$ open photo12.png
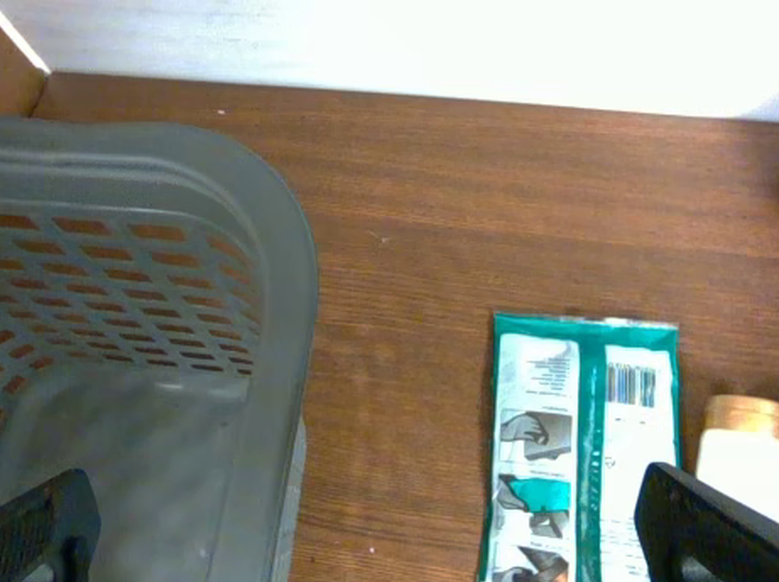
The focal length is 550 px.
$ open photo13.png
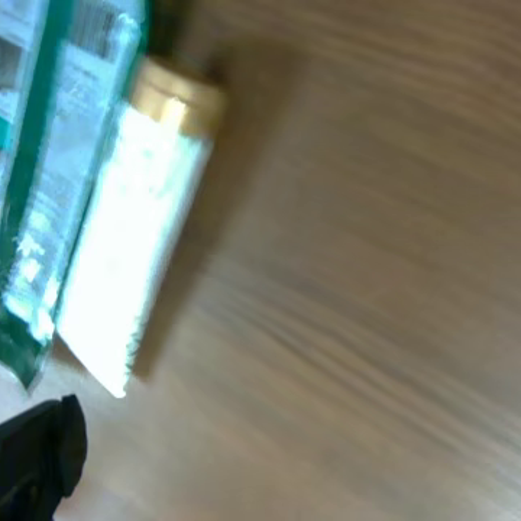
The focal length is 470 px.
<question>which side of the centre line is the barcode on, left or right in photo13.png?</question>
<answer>left</answer>
